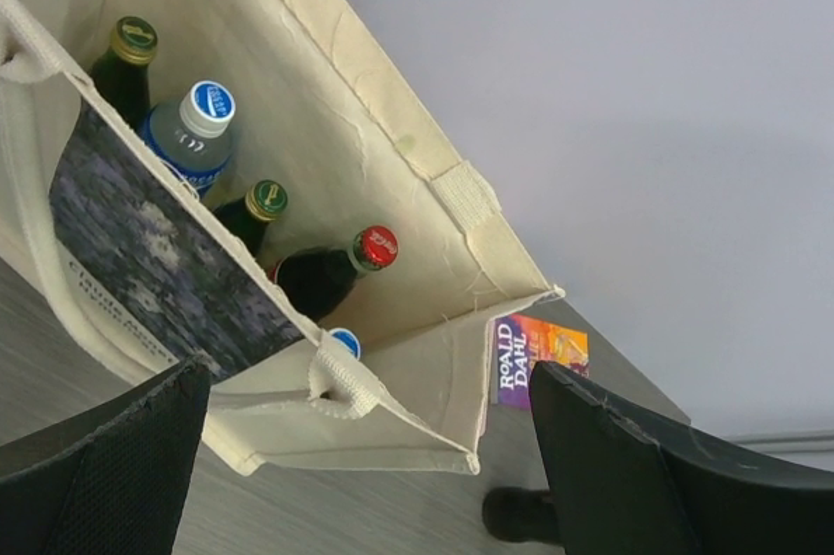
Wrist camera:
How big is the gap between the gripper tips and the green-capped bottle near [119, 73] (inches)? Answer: It measures 13.2in.
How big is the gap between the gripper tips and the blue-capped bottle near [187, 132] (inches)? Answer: It measures 11.0in.
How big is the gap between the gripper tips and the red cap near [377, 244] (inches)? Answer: It measures 8.3in.
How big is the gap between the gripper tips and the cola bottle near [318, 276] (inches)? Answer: It measures 9.9in.
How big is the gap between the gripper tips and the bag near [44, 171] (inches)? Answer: It measures 9.6in.
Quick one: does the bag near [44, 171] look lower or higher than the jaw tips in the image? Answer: The bag near [44, 171] is higher in the image.
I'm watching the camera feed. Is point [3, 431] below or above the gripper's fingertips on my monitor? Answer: Point [3, 431] appears below the gripper's fingertips in the frame.
